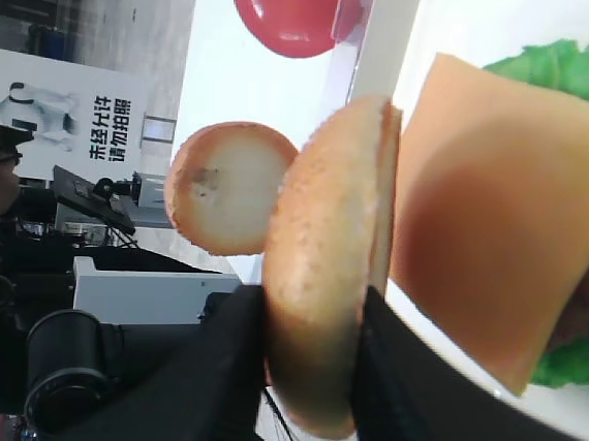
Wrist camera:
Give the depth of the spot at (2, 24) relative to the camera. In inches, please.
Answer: 247.3 in
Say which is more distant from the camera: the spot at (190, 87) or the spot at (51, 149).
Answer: the spot at (51, 149)
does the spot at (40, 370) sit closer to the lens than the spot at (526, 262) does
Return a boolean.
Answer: false
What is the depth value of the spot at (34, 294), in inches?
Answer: 35.1 in
